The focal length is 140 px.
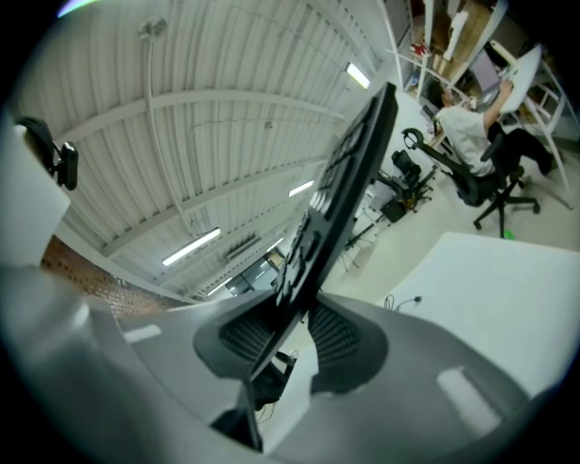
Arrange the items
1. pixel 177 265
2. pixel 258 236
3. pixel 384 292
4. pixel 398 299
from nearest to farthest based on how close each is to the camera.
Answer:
pixel 398 299 < pixel 384 292 < pixel 177 265 < pixel 258 236

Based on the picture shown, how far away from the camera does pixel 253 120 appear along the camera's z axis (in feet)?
5.597

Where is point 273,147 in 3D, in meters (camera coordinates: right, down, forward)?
(-0.369, -1.584, 2.484)

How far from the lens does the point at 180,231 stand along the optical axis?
2.171 metres

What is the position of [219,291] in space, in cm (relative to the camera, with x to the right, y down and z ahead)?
(-263.5, 235.1, 441.6)

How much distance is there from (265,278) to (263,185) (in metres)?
3.317

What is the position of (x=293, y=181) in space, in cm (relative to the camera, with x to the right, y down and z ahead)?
(4.1, -143.6, 420.4)

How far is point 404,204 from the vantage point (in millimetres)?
2597

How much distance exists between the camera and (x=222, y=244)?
347.6 cm

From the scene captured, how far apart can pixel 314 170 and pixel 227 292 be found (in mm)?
5420

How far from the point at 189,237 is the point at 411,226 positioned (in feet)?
14.214

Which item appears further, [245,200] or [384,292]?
[245,200]

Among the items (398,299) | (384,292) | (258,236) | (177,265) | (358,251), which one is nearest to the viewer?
(398,299)

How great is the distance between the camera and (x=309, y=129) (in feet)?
9.097

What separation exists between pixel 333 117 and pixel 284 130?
178.8 cm

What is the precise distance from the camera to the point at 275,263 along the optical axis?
4.954 metres

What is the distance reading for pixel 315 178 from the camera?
197.58 inches

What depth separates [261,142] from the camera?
217.6cm

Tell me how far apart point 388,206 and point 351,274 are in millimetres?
1764

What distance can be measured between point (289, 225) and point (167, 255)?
14.023ft

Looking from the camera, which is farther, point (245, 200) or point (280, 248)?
point (280, 248)

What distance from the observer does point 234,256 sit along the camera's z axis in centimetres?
430.6

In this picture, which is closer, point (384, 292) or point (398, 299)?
point (398, 299)
